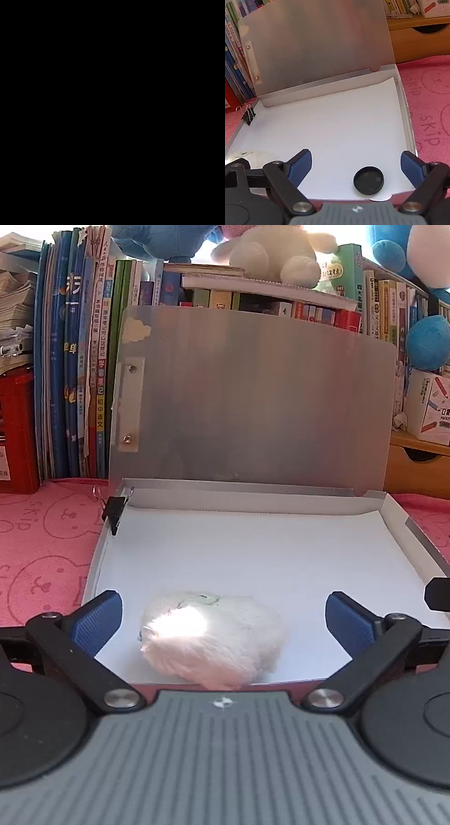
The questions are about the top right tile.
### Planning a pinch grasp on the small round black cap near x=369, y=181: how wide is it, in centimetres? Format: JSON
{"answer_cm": 3.3}

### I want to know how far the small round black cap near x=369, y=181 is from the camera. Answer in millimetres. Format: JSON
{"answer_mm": 191}

